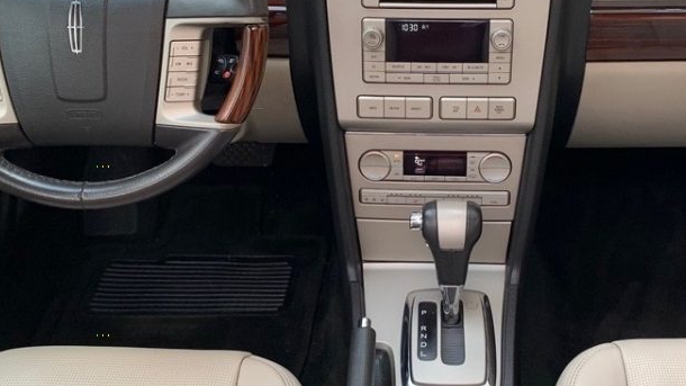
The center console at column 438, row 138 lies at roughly 1.26m from the camera.
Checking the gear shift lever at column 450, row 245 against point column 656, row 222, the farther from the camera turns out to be point column 656, row 222.
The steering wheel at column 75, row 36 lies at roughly 1.04m from the camera.
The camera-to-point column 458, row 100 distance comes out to 1.21m.
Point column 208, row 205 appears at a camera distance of 1.74m.
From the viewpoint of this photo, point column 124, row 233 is 1.68m away.
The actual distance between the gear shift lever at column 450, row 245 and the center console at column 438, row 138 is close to 0.14m.
